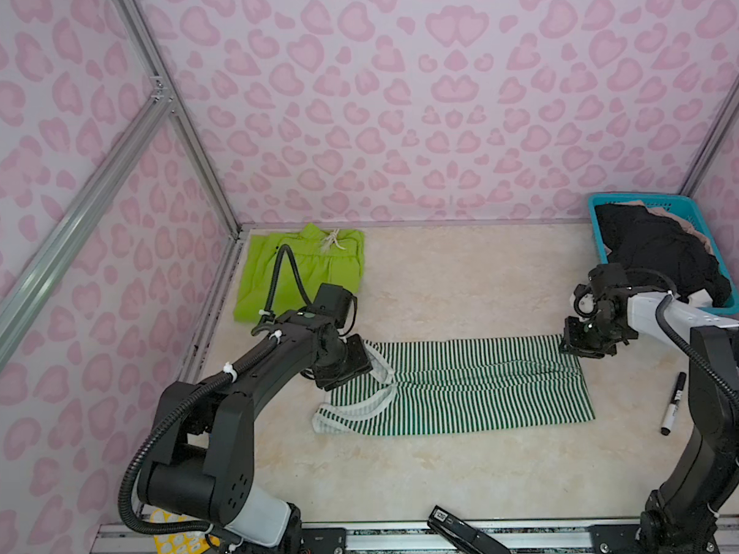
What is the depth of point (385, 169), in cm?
113.8
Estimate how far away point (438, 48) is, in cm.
92.2
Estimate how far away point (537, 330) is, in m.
1.018
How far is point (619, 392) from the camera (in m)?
0.921
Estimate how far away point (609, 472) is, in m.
0.834
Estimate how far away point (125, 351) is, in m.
0.861
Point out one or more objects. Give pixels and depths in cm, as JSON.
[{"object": "pink garment in basket", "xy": [659, 210], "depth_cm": 114.6}, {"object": "teal plastic laundry basket", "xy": [686, 209], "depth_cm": 113.2}, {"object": "black stapler", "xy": [488, 553], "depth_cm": 69.8}, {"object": "black garment in basket", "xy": [698, 272], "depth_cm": 99.3}]
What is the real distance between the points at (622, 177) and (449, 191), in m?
0.437
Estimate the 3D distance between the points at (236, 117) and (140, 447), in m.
0.815
